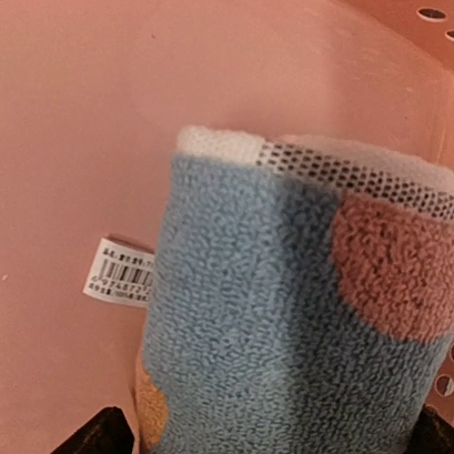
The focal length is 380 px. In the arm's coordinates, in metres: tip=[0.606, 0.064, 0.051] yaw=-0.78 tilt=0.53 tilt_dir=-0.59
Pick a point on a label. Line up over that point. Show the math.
Label: pixel (121, 275)
Spot straight below the gripper: (221, 376)
Gap right in the image ≈ -0.025 m
Gap up in the image ≈ 0.043 m
Image right, in the arm's axes = (cos(yaw), sin(yaw)) = (cos(-0.78), sin(-0.78)) = (0.711, -0.703)
Image up, in the arm's axes = (-sin(yaw), cos(yaw)) = (0.703, 0.711)
Move = gap right × image right + gap up × image up = -0.025 × (0.711, -0.703) + 0.043 × (0.703, 0.711) = (0.012, 0.048) m
Target = tip + move = (0.606, 0.064) + (0.012, 0.048) = (0.618, 0.112) m
Distance to move = √(0.012² + 0.048²) = 0.049 m
Lined up before the move (within 0.02 m)? 0.049 ≥ 0.02, so no
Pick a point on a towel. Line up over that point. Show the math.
Towel: pixel (318, 259)
Spot straight below the gripper: (221, 376)
Gap right in the image ≈ 0.000 m
Gap up in the image ≈ 0.057 m
Image right, in the arm's axes = (cos(yaw), sin(yaw)) = (cos(-0.78), sin(-0.78)) = (0.711, -0.703)
Image up, in the arm's axes = (-sin(yaw), cos(yaw)) = (0.703, 0.711)
Move = gap right × image right + gap up × image up = 0.000 × (0.711, -0.703) + 0.057 × (0.703, 0.711) = (0.040, 0.041) m
Target = tip + move = (0.606, 0.064) + (0.040, 0.041) = (0.646, 0.105) m
Distance to move = √(0.040² + 0.041²) = 0.057 m
Lined up before the move (within 0.02 m)? 0.057 ≥ 0.02, so no
